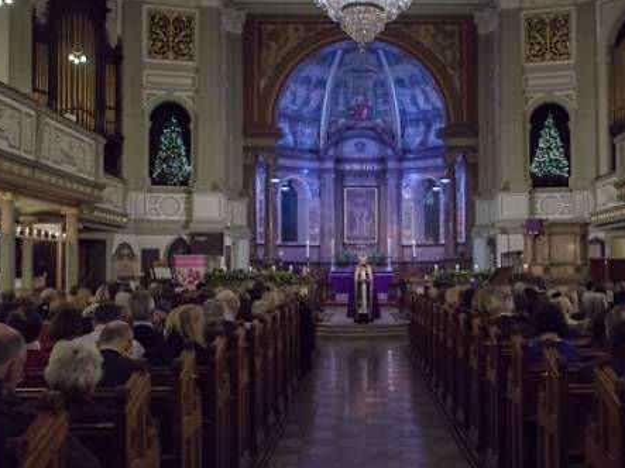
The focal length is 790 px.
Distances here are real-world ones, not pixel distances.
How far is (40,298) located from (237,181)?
42.5 feet

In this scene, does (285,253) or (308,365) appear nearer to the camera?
(308,365)

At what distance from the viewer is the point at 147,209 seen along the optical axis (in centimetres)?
1992

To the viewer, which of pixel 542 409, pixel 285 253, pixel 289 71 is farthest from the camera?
pixel 285 253

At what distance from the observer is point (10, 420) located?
2627 millimetres

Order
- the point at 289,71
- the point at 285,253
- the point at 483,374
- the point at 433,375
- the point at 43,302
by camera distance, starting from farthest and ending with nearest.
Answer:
the point at 285,253
the point at 289,71
the point at 433,375
the point at 43,302
the point at 483,374

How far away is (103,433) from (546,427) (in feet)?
8.18

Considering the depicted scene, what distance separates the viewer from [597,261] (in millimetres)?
17866

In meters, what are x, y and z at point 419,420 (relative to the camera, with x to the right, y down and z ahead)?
(1.12, 1.96, 8.20)

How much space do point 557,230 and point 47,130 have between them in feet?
30.8

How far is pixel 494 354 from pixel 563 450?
1.91m

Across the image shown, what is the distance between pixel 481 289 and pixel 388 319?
37.4 ft

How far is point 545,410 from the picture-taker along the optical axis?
14.9 ft

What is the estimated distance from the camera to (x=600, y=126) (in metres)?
19.1

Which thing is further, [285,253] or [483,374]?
[285,253]

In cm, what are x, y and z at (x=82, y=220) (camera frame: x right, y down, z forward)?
(-477, -27, 1694)

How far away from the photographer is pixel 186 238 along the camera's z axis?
780 inches

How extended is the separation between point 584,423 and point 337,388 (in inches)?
256

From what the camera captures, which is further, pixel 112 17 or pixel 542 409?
pixel 112 17

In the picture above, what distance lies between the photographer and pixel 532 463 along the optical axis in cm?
502

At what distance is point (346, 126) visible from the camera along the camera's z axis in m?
28.0

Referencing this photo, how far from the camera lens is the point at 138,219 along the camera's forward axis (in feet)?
64.8

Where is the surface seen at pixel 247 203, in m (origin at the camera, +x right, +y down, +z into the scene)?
(-1.80, -0.85, 22.49)
